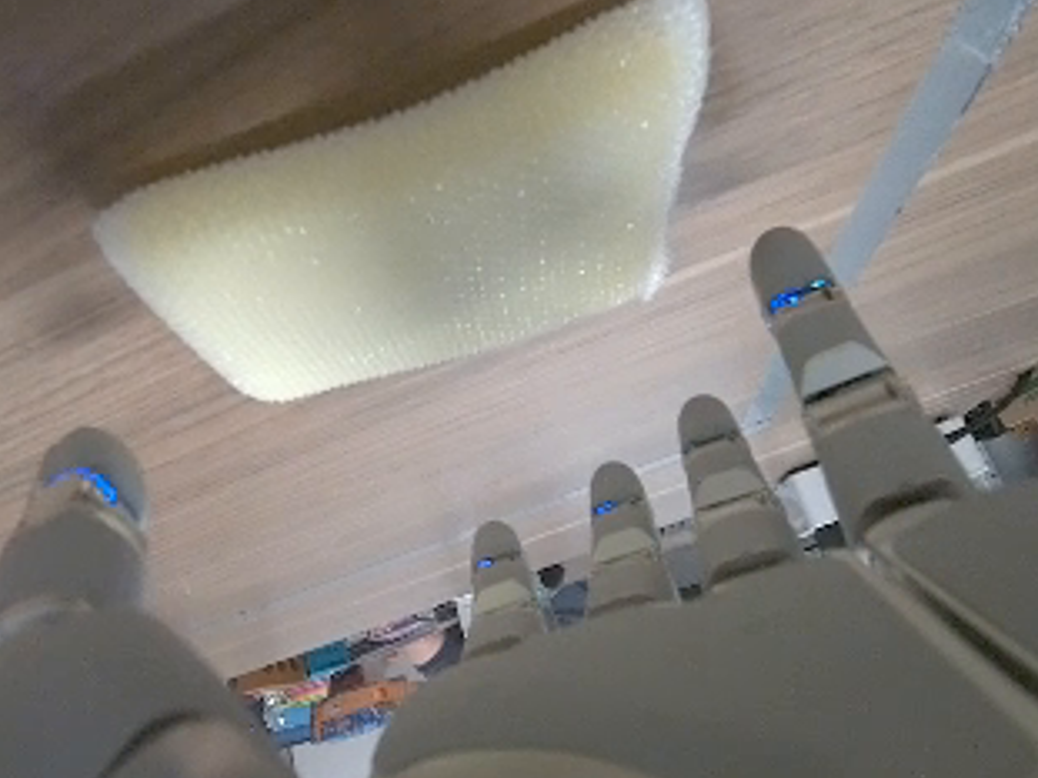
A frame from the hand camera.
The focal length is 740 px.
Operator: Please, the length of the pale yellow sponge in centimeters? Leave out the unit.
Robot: 10.6
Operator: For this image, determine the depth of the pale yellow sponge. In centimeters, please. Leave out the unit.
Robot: 14.0
